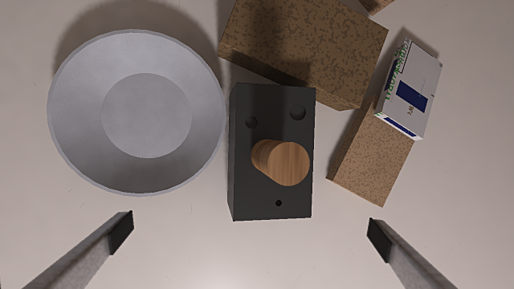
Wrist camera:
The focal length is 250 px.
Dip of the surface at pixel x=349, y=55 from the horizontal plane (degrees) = 0
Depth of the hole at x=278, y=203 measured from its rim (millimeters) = 4
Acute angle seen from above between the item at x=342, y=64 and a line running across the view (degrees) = 22
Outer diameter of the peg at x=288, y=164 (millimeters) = 26
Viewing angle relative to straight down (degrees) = 12
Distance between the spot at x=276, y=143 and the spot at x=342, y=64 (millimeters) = 125
